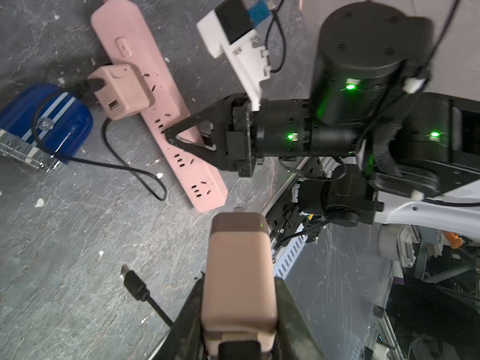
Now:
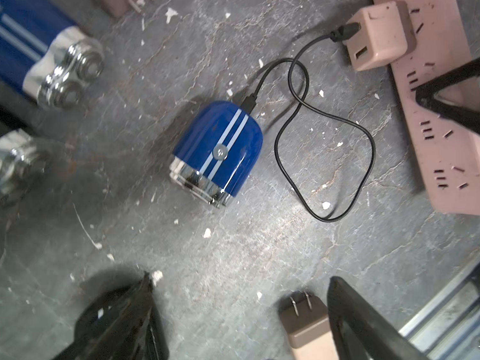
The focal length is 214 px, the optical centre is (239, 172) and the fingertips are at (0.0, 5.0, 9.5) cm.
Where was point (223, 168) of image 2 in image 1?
[49, 137]
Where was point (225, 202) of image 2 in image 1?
[55, 166]
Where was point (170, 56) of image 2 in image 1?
out of view
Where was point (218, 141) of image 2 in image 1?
[43, 114]
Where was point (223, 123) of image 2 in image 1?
[48, 100]
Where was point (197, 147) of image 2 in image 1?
[21, 117]
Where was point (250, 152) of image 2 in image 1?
[80, 127]
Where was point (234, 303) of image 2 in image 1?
[74, 264]
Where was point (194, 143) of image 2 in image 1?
[17, 114]
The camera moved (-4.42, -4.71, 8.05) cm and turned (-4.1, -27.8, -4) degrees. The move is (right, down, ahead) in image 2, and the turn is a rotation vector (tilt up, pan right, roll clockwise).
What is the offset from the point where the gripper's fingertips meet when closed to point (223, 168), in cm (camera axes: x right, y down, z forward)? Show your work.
Match in image 1: (49, 137)
Lens distortion: small
With the camera's turn undone = (49, 137) rotated by (4.1, 27.8, 4) degrees = (188, 124)
Parallax in y = 124 - 168 = -44 px
Pixels from centre = 124 - 172 = -48 px
Depth = (focal length · move down - pixels from centre · move ahead) / parallax = (214 · (-4.71) - (-48) · 8.05) / (-44) = (-1007.94 - (-386.4)) / (-44) = -621.54 / (-44) = 14.1 cm
Right of the camera = (x - centre x) · depth / focal length = (223 - 239) · 14.1 / 214 = -1.1 cm
Down from the camera = (y - centre y) · depth / focal length = (168 - 172) · 14.1 / 214 = -0.3 cm
Offset = (right, down, depth) - fingertips = (-1.1, -0.3, 14.1) - (0.0, 5.0, 9.5) = (-1.1, -5.3, 4.6) cm
Would closing now pinch that exact spot? no
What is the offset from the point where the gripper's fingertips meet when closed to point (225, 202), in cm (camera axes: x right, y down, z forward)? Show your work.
Match in image 1: (55, 166)
Lens distortion: small
With the camera's turn undone = (55, 166) rotated by (4.1, 27.8, 4) degrees = (191, 147)
Parallax in y = 147 - 202 = -55 px
Pixels from centre = 147 - 172 = -25 px
Depth = (focal length · move down - pixels from centre · move ahead) / parallax = (214 · (-4.71) - (-25) · 8.05) / (-55) = (-1007.94 - (-201.25)) / (-55) = -806.69 / (-55) = 14.7 cm
Right of the camera ≈ -1.0 cm
Down from the camera ≈ 1.9 cm
Offset = (right, down, depth) - fingertips = (-1.0, 1.9, 14.7) - (0.0, 5.0, 9.5) = (-1.0, -3.1, 5.2) cm
Would closing now pinch that exact spot? no
